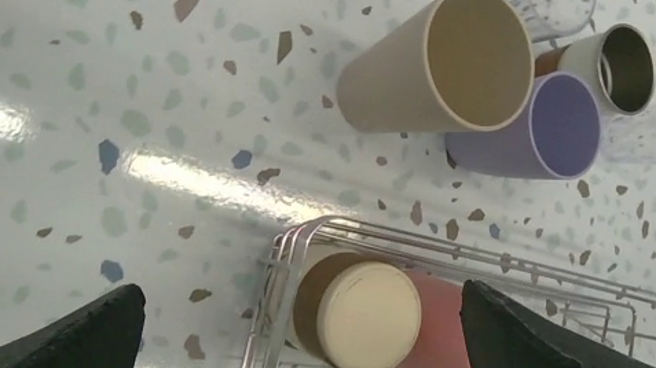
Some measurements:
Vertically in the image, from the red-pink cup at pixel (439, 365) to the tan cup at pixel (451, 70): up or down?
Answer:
Up.
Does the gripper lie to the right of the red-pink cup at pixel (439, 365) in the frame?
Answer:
No.
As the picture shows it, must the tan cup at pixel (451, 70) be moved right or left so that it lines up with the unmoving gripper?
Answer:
Left.
